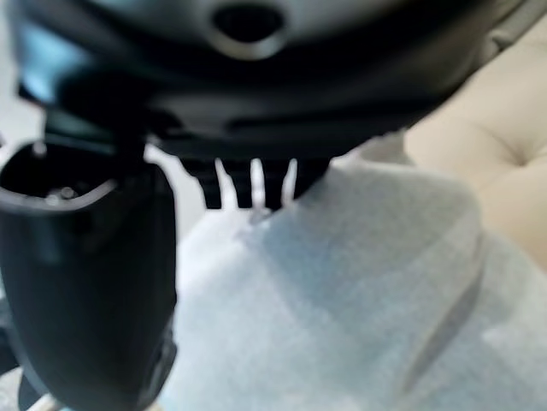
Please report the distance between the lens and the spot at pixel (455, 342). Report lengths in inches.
Around 5.4 inches.
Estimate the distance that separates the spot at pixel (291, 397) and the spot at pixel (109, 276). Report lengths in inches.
It comes to 5.5 inches.
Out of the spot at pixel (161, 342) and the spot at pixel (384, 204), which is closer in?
I'd say the spot at pixel (161, 342).
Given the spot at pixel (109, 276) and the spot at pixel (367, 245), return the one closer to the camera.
That's the spot at pixel (109, 276).
